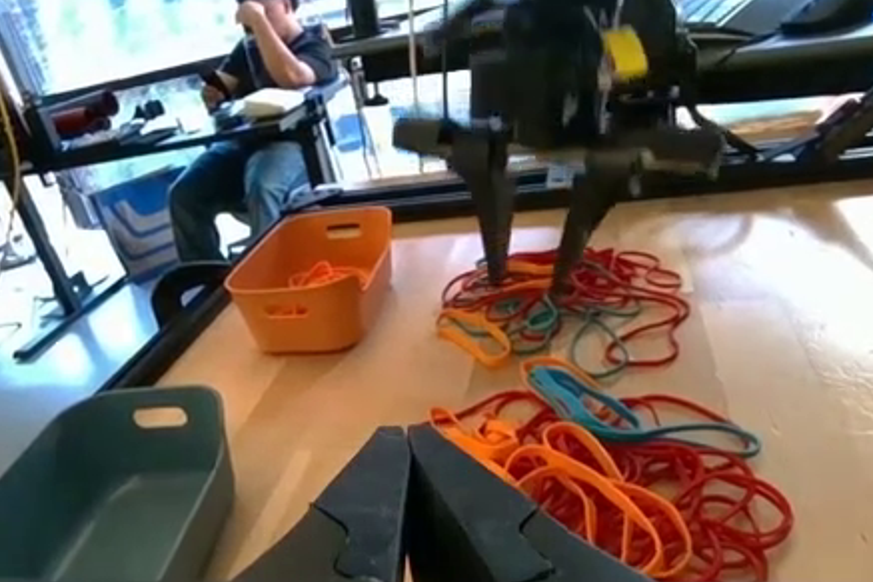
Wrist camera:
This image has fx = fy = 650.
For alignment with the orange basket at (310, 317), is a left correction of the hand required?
yep
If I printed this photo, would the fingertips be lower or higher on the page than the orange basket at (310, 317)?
lower
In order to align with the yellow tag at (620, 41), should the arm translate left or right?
right
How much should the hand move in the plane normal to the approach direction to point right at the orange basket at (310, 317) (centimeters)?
left by 3.9, down by 8.7
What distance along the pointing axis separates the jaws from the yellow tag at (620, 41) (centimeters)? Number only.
27.1
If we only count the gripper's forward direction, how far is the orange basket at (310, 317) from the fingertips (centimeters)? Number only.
34.2
